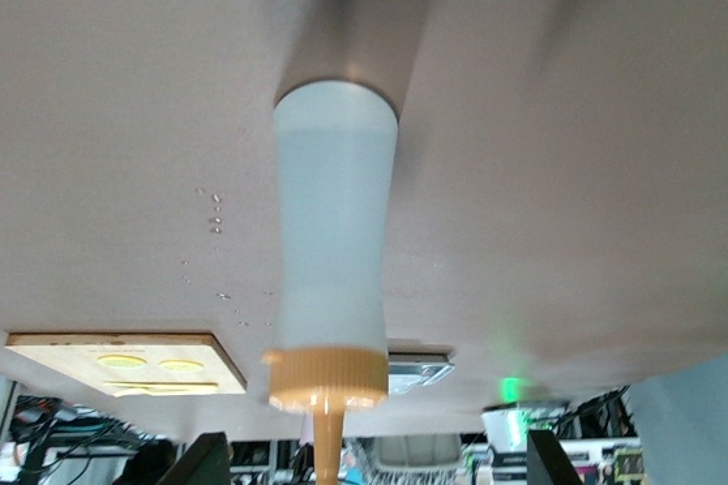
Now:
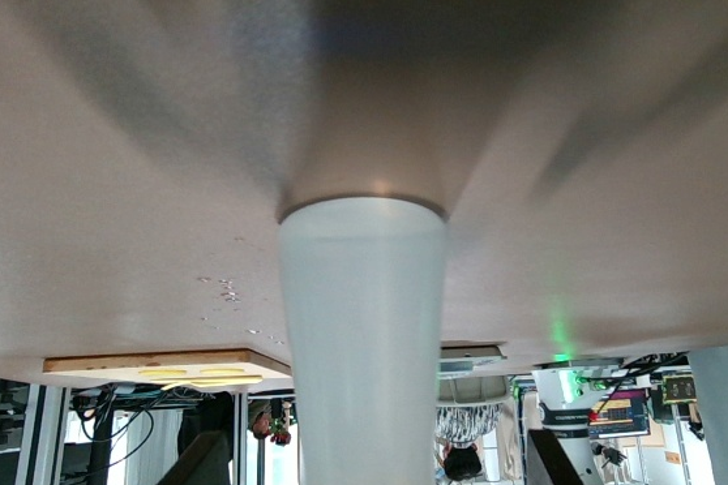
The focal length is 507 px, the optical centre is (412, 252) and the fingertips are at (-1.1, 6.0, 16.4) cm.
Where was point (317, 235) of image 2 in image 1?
[304, 120]
